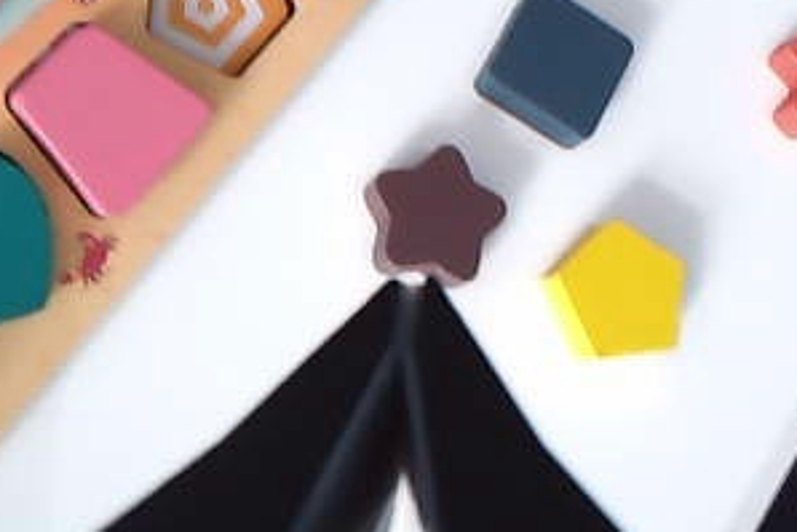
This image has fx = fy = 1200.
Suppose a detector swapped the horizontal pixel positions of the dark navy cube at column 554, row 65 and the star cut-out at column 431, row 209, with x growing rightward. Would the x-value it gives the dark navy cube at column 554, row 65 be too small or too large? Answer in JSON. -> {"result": "too small"}
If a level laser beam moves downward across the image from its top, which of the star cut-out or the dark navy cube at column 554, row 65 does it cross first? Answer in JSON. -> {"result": "the dark navy cube"}
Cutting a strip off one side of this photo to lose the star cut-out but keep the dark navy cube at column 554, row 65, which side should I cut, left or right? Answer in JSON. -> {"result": "left"}
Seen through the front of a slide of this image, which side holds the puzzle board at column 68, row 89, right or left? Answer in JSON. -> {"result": "left"}
